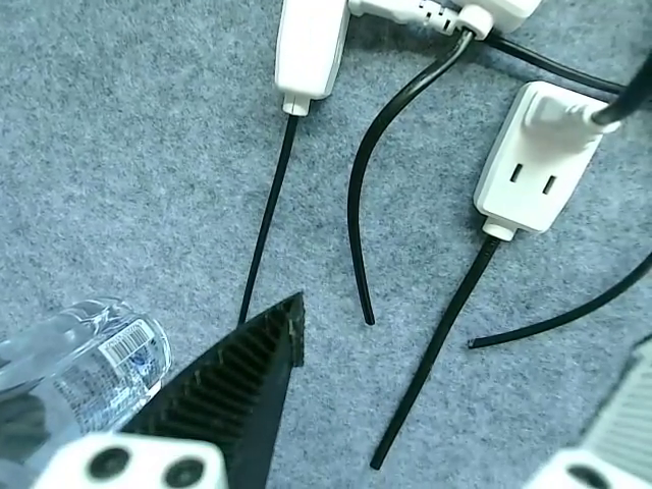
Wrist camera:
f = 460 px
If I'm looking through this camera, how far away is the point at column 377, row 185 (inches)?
7.4
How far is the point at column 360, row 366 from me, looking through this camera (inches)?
8.4
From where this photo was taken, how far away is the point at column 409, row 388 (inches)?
8.3
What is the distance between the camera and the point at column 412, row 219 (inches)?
7.4
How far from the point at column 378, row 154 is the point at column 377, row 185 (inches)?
0.5
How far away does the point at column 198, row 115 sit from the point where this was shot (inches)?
7.7
